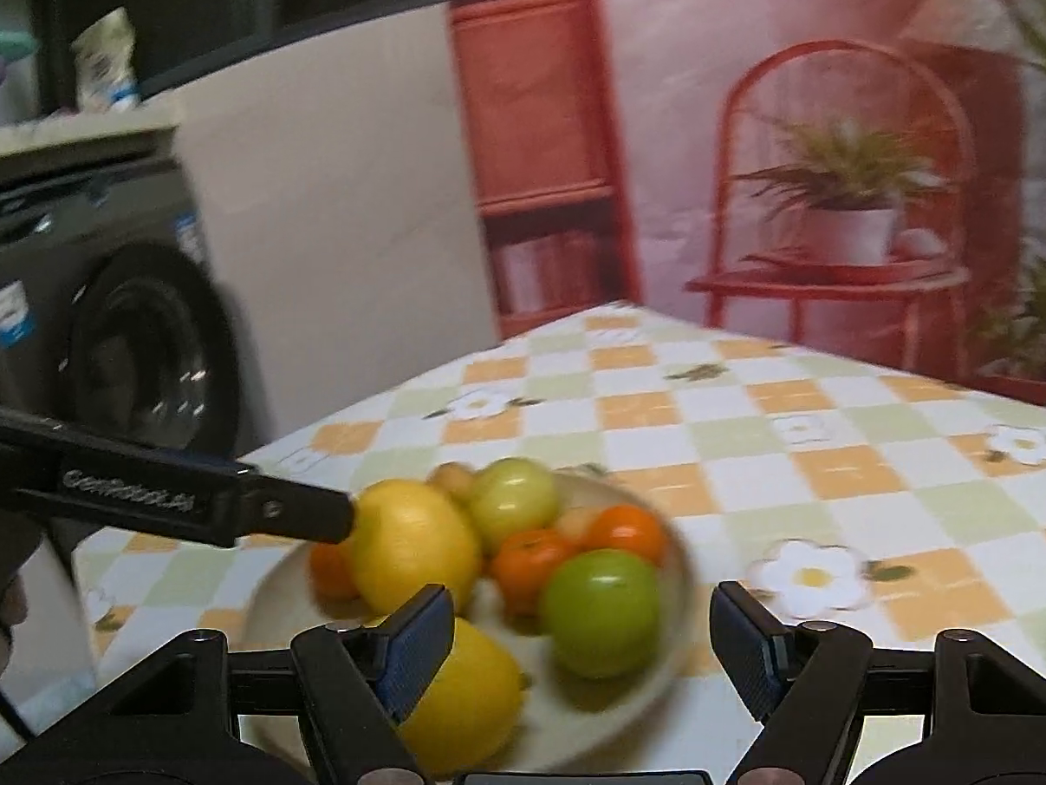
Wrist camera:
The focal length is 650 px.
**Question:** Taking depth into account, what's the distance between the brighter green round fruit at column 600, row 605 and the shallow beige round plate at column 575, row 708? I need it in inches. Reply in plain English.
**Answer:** It's about 1.6 inches.

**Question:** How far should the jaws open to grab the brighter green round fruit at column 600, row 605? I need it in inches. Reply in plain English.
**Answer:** My estimate is 1.7 inches.

